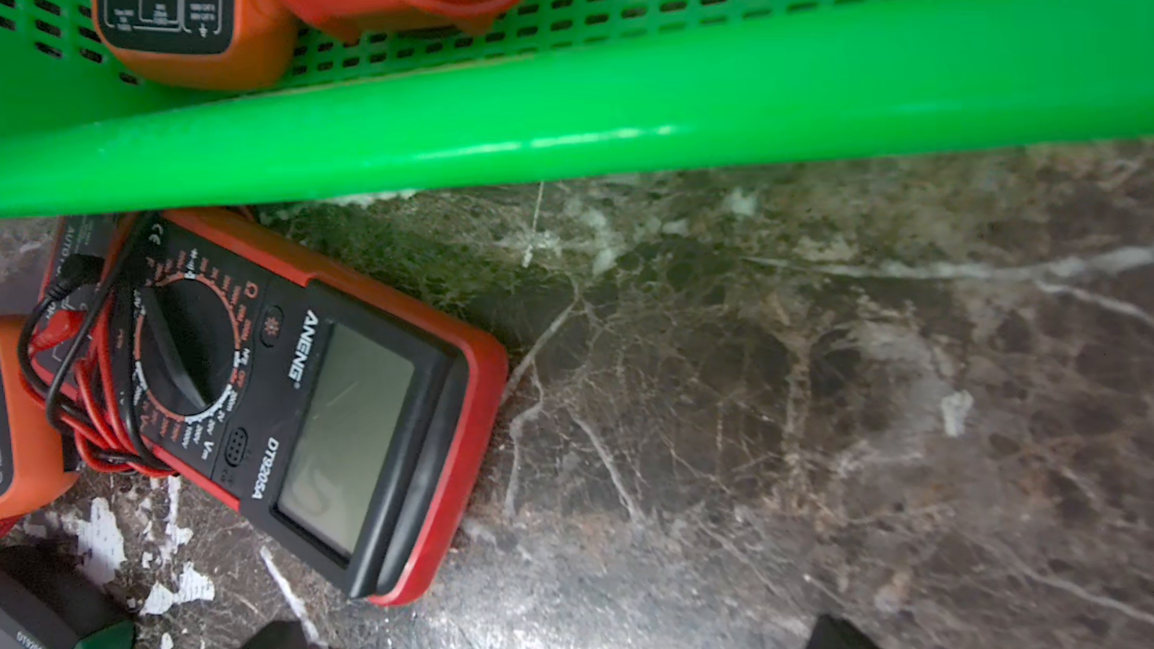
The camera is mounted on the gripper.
Width across the red-cased multimeter near [316, 397], please. (Unit: m) Round it.
0.09 m.
Farther one, the red-cased multimeter near [316, 397] or the bright green slotted basket near [897, 53]?
The red-cased multimeter.
